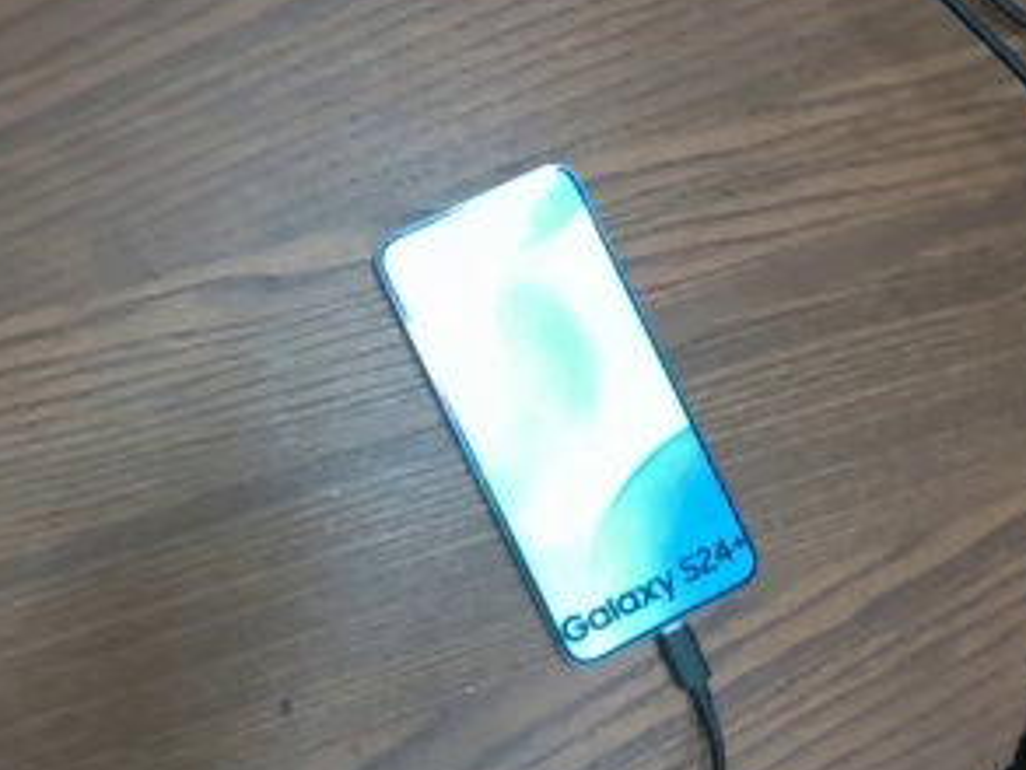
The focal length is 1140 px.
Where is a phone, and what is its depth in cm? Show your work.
Position in the image: (505, 281)
Opposite edges: (466, 199), (667, 623)
Size in pixels = √((667 - 466)² + (623 - 199)²) = 469 px
Physical size ≈ 15.8 cm
Distance from the camera = focal length × physical size / size in pixels = 1140 × 15.8 / 469 = 38.4 cm
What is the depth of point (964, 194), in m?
0.42
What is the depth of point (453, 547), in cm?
38.3
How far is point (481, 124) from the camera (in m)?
0.39
